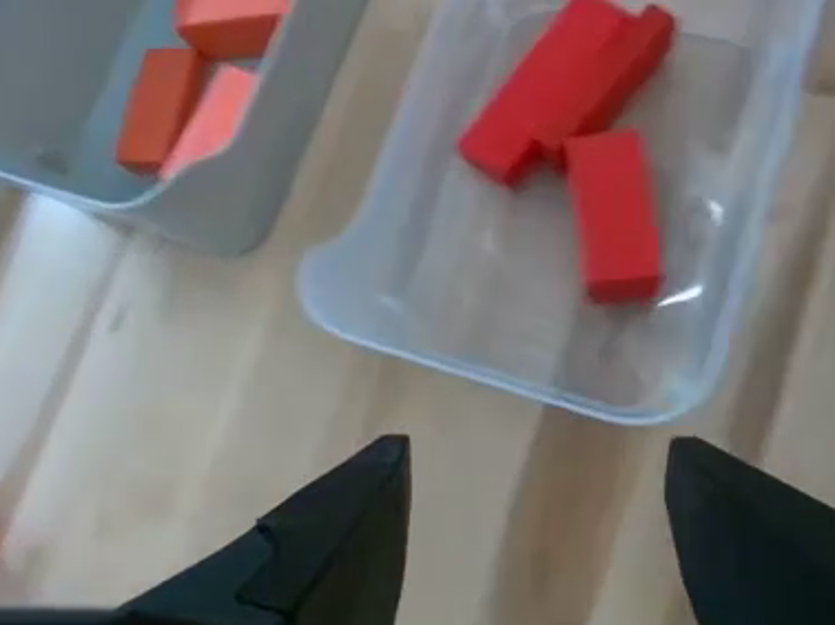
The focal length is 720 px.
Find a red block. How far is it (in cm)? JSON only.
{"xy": [610, 185], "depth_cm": 27.9}
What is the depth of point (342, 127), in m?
0.346
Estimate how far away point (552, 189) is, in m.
0.319
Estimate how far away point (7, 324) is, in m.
0.360
